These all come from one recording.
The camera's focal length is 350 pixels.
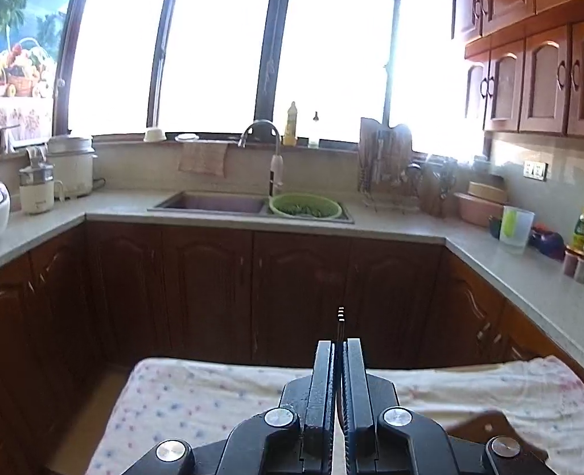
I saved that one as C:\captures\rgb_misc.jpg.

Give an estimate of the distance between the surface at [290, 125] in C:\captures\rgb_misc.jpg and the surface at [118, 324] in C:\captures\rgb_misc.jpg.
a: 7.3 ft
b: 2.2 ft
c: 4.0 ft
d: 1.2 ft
c: 4.0 ft

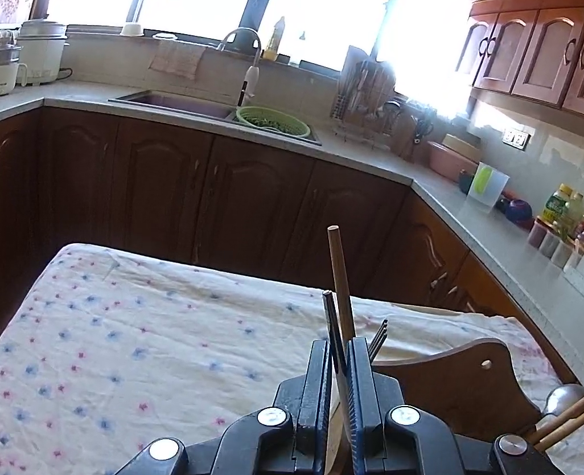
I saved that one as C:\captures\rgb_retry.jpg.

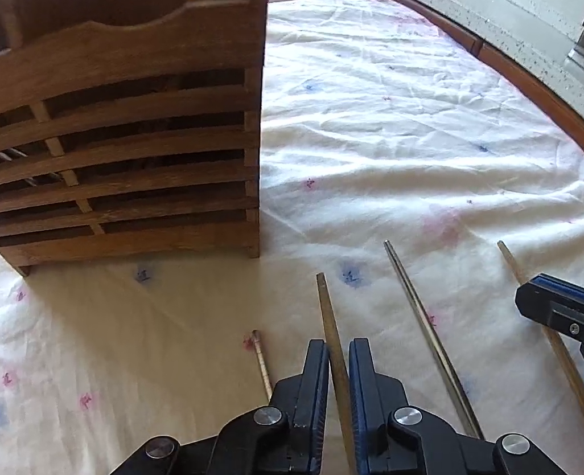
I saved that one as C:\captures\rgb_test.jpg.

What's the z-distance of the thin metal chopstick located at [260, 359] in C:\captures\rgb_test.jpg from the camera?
0.4 ft

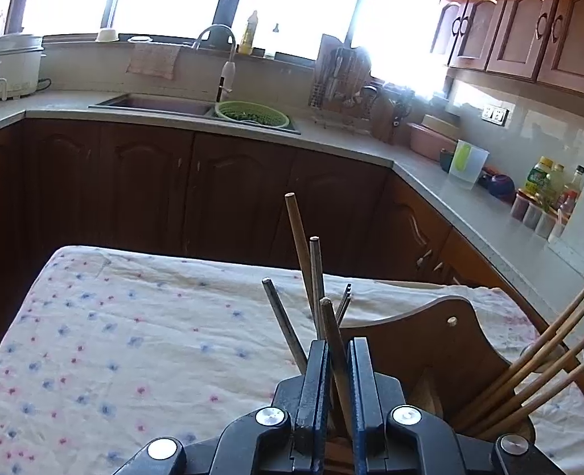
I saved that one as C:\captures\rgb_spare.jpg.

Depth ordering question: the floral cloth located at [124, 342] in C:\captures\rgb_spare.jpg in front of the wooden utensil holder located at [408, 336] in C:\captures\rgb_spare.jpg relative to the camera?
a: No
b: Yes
a: No

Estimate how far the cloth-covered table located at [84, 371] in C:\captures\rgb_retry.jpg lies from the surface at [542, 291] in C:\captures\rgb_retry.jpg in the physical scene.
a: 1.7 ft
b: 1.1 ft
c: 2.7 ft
c: 2.7 ft

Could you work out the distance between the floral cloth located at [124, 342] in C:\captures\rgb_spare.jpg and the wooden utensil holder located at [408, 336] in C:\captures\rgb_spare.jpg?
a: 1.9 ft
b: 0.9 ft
b: 0.9 ft

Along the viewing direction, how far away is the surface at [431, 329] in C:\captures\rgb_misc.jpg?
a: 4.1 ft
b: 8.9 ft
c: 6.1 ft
a: 4.1 ft

